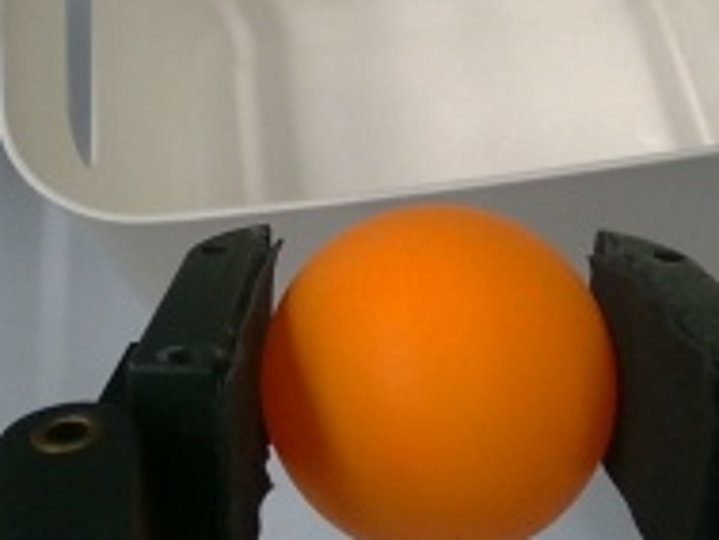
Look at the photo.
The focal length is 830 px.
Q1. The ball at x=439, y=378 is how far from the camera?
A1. Approximately 8 cm.

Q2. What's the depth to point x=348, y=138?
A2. Approximately 35 cm.

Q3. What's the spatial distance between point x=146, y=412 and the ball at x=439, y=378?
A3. Approximately 3 cm.

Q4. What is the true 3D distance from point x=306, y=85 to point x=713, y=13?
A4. Approximately 18 cm.

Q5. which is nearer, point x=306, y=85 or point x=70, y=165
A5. Point x=70, y=165.

